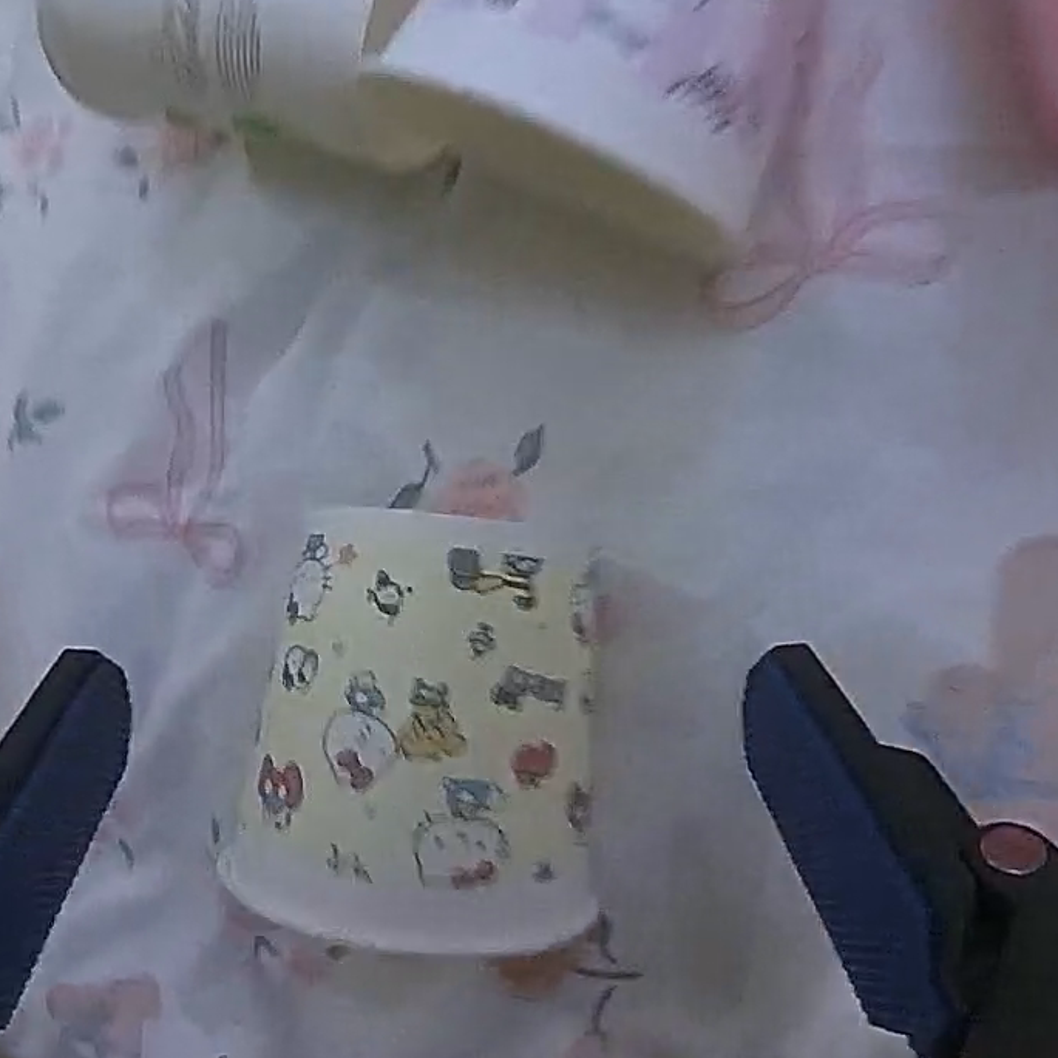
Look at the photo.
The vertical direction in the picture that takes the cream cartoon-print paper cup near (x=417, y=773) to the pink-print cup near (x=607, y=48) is up.
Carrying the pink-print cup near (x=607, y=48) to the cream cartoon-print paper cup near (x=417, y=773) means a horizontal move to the left in the frame.
